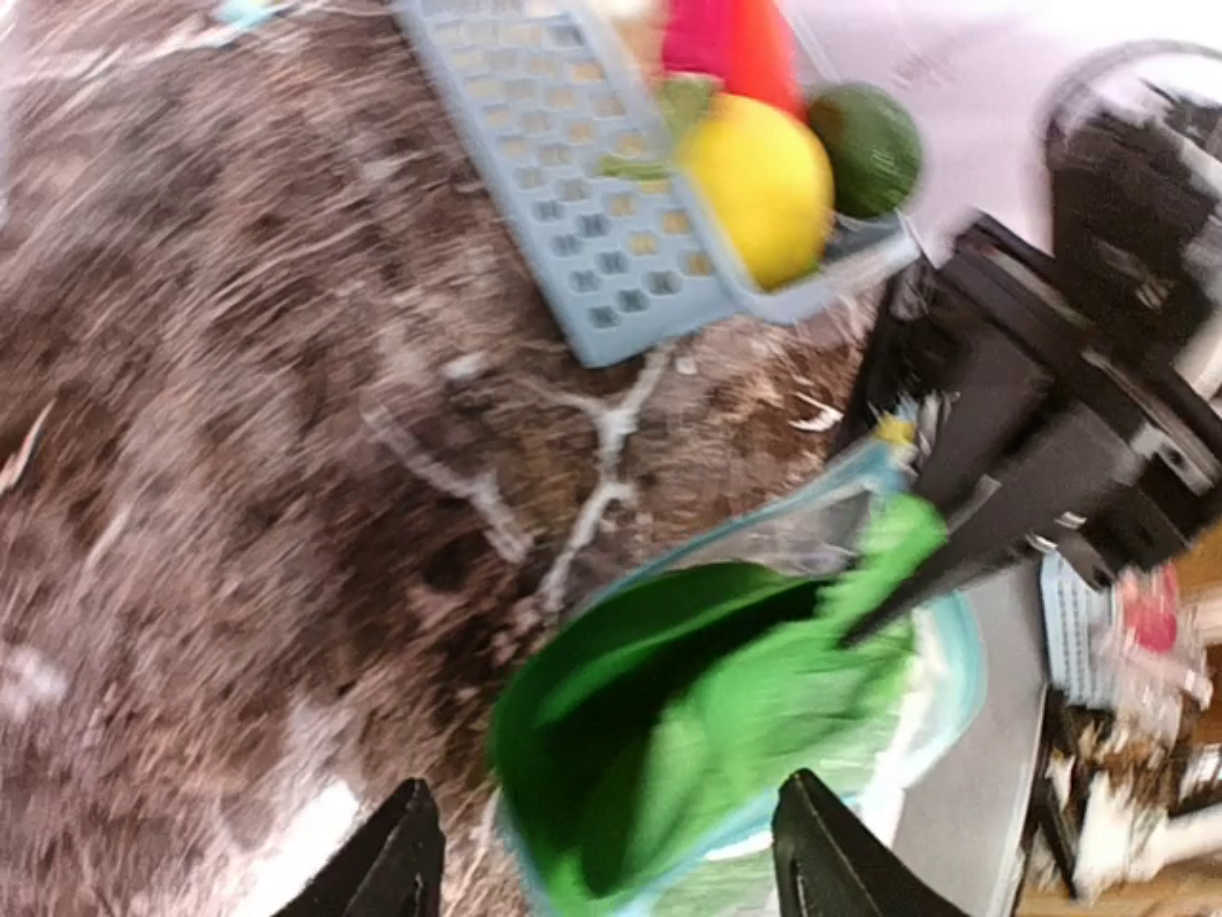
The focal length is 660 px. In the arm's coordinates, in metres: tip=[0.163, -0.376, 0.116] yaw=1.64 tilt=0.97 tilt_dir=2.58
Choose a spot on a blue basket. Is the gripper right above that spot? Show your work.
Blue basket: at (575, 213)
Going straight down, the gripper lands at: (498, 780)
Error right in the picture ~ 0.044 m
Error up in the picture ~ 0.171 m
Picture right, in the arm's axes = (cos(yaw), sin(yaw)) = (cos(1.64), sin(1.64)) = (-0.069, 0.998)
Picture up, in the arm's axes = (-sin(yaw), cos(yaw)) = (-0.998, -0.069)
Move = error right * picture right + error up * picture up = 0.044 * (-0.069, 0.998) + 0.171 * (-0.998, -0.069) = (-0.174, 0.032) m
Target = tip + move = (0.163, -0.376) + (-0.174, 0.032) = (-0.011, -0.344) m
Distance to move = sqrt((-0.174)**2 + 0.032**2) = 0.177 m
Lined up (within 0.02 m)? 0.177 >= 0.02, so no
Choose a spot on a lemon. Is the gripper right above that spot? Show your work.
Lemon: at (764, 182)
Going straight down, the gripper lands at: (498, 780)
Error right in the picture ~ 0.074 m
Error up in the picture ~ 0.164 m
Picture right, in the arm's axes = (cos(yaw), sin(yaw)) = (cos(1.64), sin(1.64)) = (-0.069, 0.998)
Picture up, in the arm's axes = (-sin(yaw), cos(yaw)) = (-0.998, -0.069)
Move = error right * picture right + error up * picture up = 0.074 * (-0.069, 0.998) + 0.164 * (-0.998, -0.069) = (-0.169, 0.063) m
Target = tip + move = (0.163, -0.376) + (-0.169, 0.063) = (-0.006, -0.313) m
Distance to move = sqrt((-0.169)**2 + 0.063**2) = 0.180 m
Lined up (within 0.02 m)? 0.180 >= 0.02, so no
